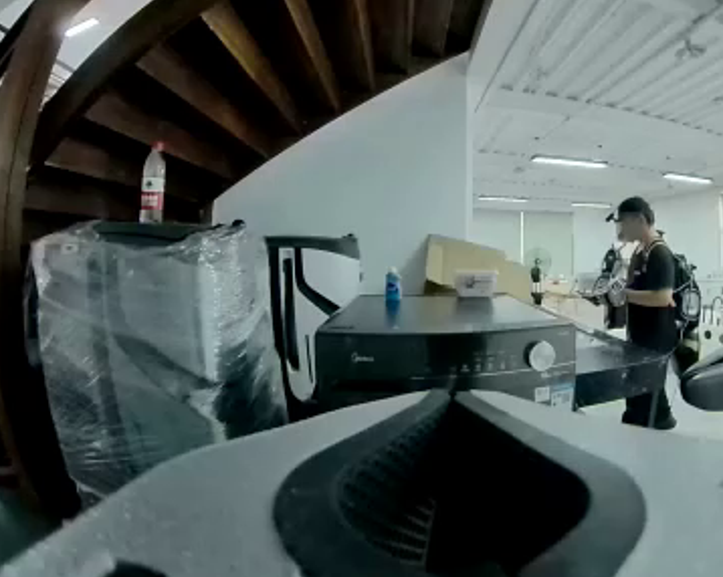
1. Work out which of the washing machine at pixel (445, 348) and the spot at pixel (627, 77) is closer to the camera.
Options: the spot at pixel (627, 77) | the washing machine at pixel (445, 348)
the washing machine at pixel (445, 348)
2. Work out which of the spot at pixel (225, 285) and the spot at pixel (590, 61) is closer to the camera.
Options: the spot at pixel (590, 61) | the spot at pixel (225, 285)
the spot at pixel (225, 285)
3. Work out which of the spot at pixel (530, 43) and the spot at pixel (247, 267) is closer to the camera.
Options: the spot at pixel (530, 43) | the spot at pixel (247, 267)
the spot at pixel (247, 267)
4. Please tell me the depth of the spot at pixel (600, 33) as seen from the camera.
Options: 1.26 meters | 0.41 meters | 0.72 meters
1.26 meters
